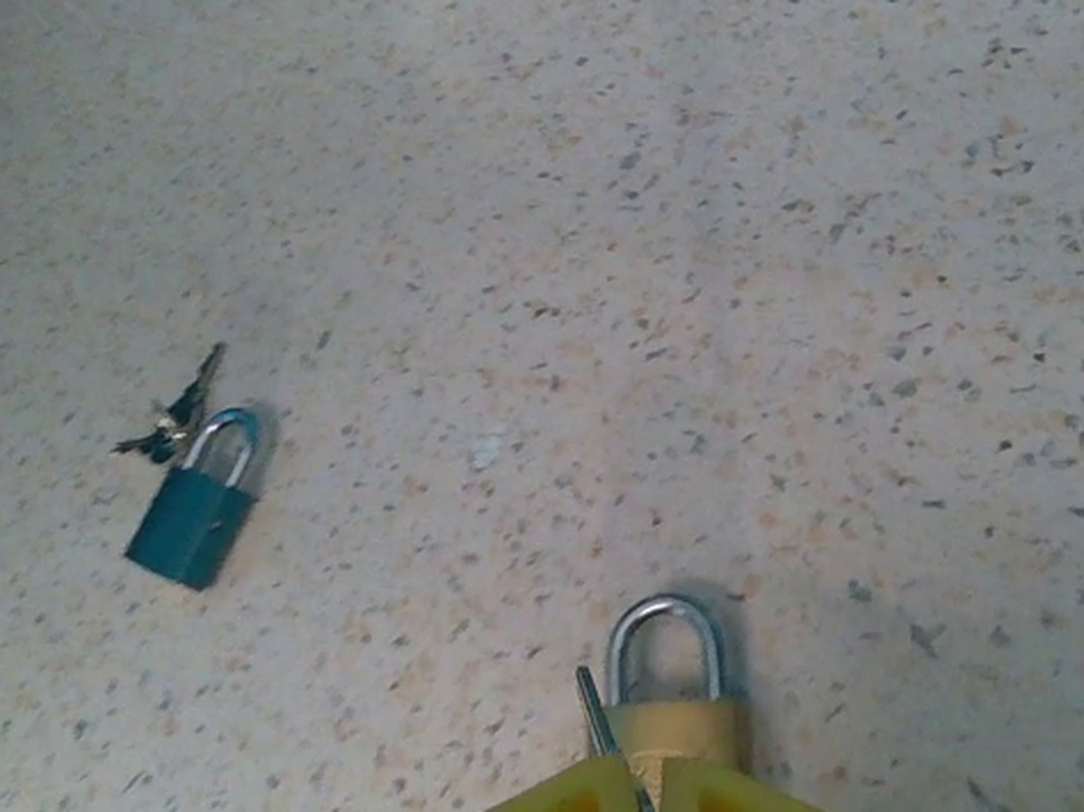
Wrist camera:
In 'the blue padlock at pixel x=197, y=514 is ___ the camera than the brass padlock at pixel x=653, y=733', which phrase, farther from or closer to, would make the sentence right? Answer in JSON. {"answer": "farther from"}
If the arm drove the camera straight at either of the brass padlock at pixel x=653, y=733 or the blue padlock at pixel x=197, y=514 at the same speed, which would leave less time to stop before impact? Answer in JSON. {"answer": "the brass padlock"}
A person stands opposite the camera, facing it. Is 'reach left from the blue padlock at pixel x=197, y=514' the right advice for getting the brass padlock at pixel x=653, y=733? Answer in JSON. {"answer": "yes"}
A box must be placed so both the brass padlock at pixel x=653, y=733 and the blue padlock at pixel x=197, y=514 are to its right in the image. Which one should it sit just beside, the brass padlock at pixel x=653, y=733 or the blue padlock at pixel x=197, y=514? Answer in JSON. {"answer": "the blue padlock"}
